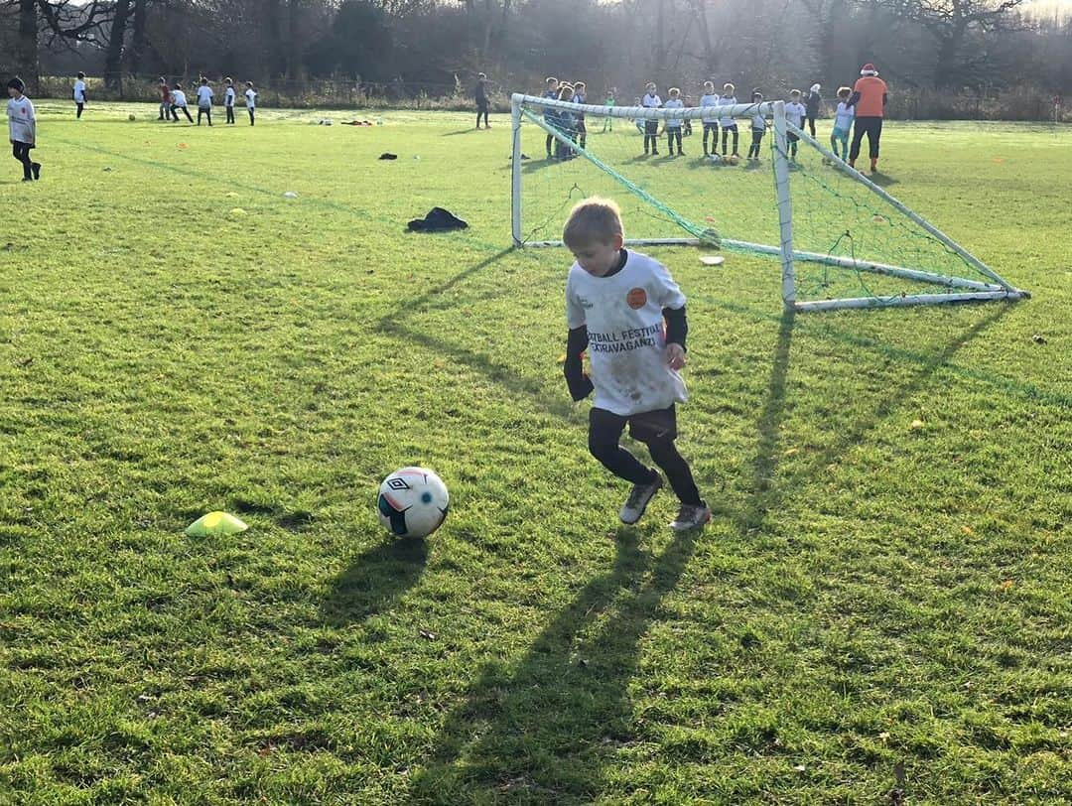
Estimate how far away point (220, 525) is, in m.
3.953
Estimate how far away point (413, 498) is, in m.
3.871
